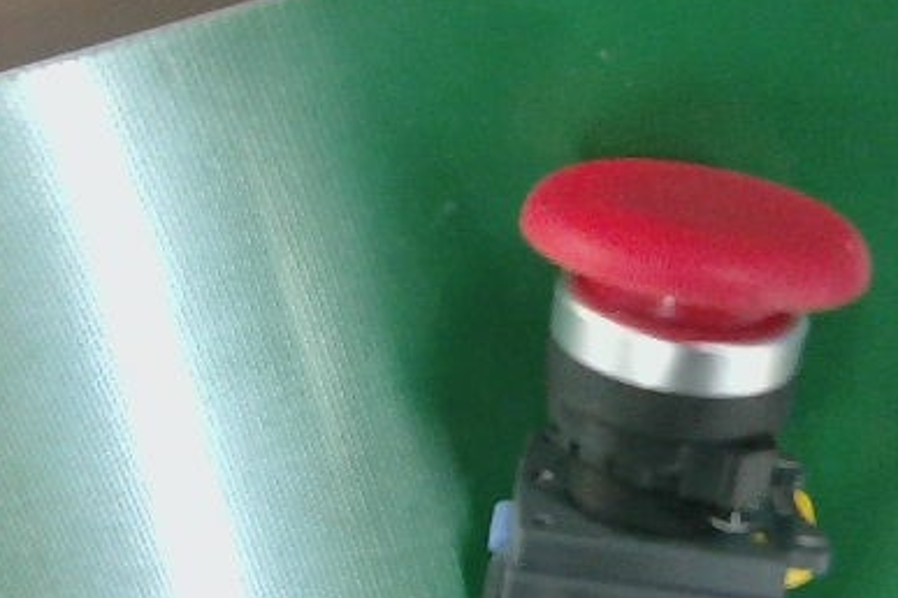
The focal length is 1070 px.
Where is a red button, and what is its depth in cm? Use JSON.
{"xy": [704, 253], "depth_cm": 11.7}
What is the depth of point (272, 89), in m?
0.134
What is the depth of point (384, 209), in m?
0.139
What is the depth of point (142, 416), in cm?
14.8
